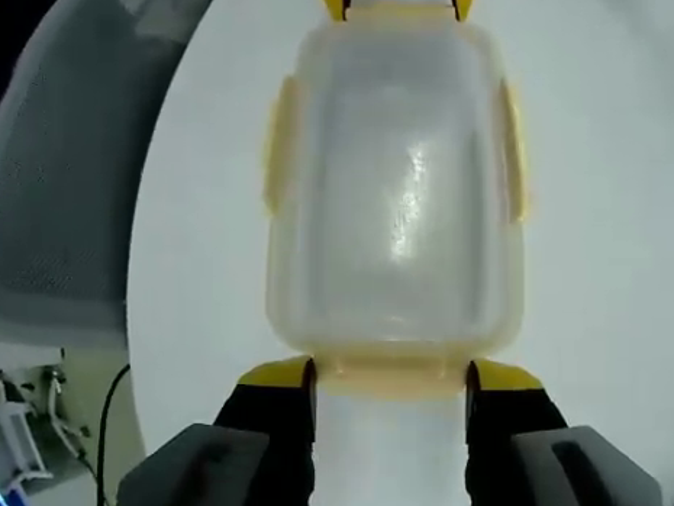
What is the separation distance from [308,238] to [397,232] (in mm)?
56

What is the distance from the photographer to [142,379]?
219 millimetres

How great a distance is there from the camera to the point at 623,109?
0.513 ft

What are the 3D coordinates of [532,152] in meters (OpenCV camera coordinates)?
(0.134, -0.069, 0.173)

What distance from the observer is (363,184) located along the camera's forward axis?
0.185 metres

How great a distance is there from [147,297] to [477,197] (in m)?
0.263

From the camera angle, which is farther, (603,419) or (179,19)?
(179,19)

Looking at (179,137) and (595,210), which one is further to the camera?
(179,137)

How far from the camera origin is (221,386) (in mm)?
202

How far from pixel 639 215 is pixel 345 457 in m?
0.288

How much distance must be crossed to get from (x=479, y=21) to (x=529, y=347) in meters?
0.268

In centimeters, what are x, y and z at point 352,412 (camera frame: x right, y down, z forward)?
(0.7, 10.5, 18.3)

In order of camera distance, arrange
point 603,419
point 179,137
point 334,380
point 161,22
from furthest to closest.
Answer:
point 161,22
point 179,137
point 603,419
point 334,380

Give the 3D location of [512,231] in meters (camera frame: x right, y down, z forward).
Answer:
(0.109, -0.012, 0.170)

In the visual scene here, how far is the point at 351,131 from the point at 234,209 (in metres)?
0.099

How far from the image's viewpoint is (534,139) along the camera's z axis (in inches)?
6.84

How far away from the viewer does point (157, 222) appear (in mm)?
227

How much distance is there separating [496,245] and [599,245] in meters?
0.087

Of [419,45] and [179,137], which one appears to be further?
[179,137]

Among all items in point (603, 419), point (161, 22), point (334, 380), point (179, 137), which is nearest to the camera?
point (334, 380)

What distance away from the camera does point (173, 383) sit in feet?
0.694

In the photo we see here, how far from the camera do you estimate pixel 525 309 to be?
0.167 meters

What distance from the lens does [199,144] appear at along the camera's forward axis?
225 mm
